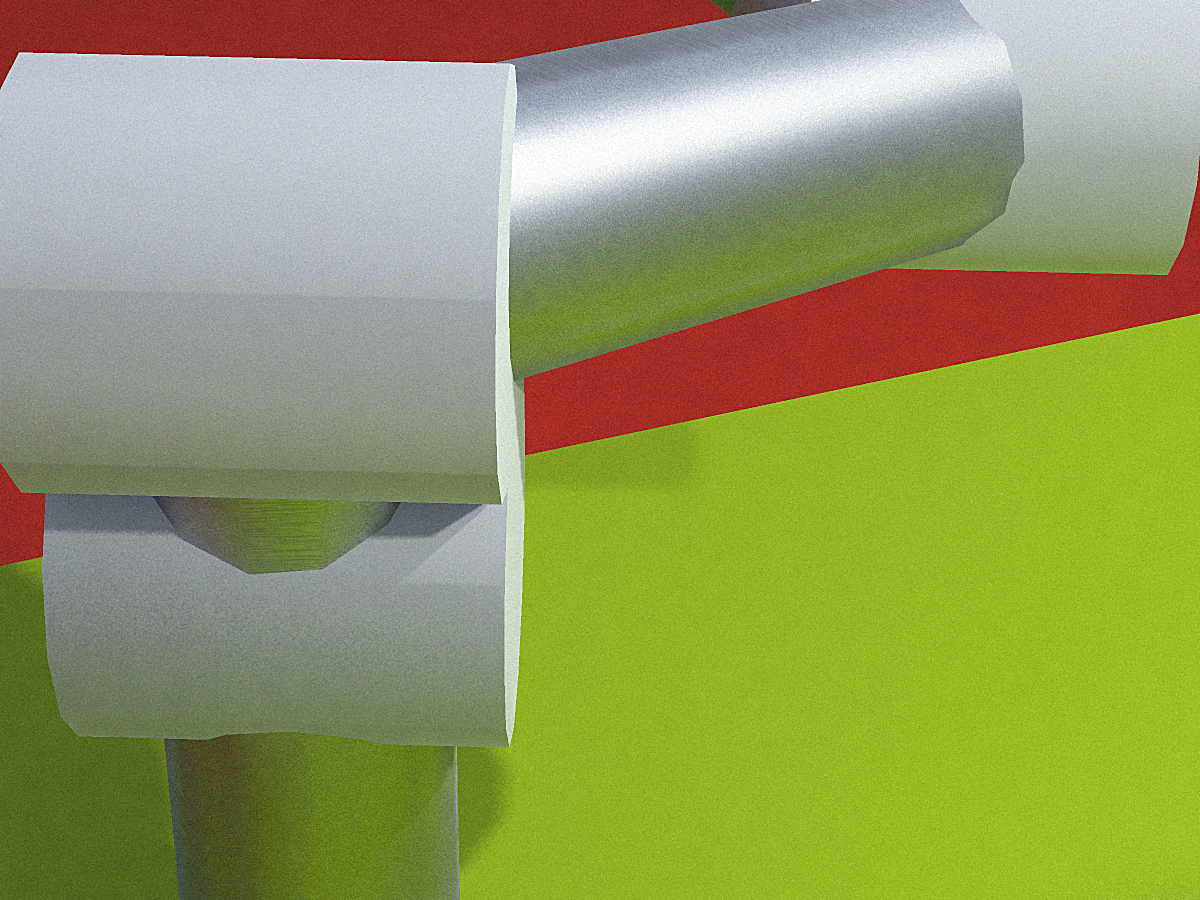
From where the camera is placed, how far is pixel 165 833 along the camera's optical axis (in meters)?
0.84

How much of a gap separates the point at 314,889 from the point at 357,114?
21.1 centimetres

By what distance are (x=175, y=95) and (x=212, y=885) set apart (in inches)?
8.61

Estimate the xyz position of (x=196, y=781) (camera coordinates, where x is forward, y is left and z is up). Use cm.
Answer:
(64.1, 9.9, -8.1)

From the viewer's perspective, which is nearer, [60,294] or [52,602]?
[60,294]

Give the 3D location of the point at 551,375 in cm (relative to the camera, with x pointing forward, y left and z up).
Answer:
(241.3, 4.5, 6.9)

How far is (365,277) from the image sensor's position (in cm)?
52.2

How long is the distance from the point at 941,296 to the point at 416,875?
1.95 m

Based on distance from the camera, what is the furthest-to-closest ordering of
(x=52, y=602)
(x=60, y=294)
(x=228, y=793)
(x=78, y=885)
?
1. (x=78, y=885)
2. (x=228, y=793)
3. (x=52, y=602)
4. (x=60, y=294)

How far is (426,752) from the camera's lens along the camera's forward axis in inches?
25.34

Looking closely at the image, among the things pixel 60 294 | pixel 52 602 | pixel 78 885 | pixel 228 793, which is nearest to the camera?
pixel 60 294

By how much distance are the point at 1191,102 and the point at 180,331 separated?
0.983 feet

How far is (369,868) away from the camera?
25.47 inches

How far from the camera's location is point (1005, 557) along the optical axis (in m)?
0.98

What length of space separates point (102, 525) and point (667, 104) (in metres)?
0.16

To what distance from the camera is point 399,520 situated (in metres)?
0.59

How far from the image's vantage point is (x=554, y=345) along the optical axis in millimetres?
594

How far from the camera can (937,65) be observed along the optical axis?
0.67 meters

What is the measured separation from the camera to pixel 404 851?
0.65 m

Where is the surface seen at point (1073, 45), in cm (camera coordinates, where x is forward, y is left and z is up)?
(69.2, -12.5, 10.7)

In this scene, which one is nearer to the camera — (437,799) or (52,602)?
(52,602)

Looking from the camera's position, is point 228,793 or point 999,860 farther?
point 999,860
